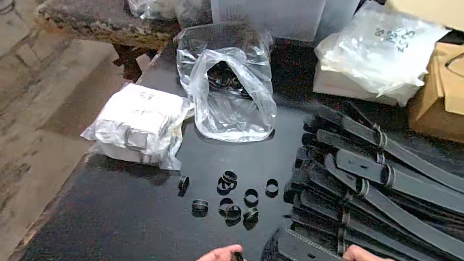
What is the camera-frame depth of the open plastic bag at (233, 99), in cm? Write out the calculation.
Edges: (226, 23), (226, 142)
Physical size across the line of sight ≈ 31.3 cm
Size in the image = 142 - 23 = 119 px
Focal length ≈ 240 px
Distance = focal length × physical size / size in the image = 240 × 31.3 / 119 = 63.1 cm
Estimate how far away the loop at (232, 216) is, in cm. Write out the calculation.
Edges: (232, 204), (232, 225)
Physical size across the line of sight ≈ 4.5 cm
Size in the image = 225 - 204 = 21 px
Distance = focal length × physical size / size in the image = 240 × 4.5 / 21 = 51.4 cm
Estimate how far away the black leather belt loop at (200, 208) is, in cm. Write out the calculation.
Edges: (199, 199), (200, 217)
Physical size across the line of sight ≈ 3.8 cm
Size in the image = √((200 - 199)² + (217 - 199)²) = 18 px
Distance = focal length × physical size / size in the image = 240 × 3.8 / 18 = 50.7 cm
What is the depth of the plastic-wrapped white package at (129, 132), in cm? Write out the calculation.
Edges: (80, 135), (177, 158)
Physical size across the line of sight ≈ 24.0 cm
Size in the image = √((177 - 80)² + (158 - 135)²) = 100 px
Distance = focal length × physical size / size in the image = 240 × 24.0 / 100 = 57.6 cm
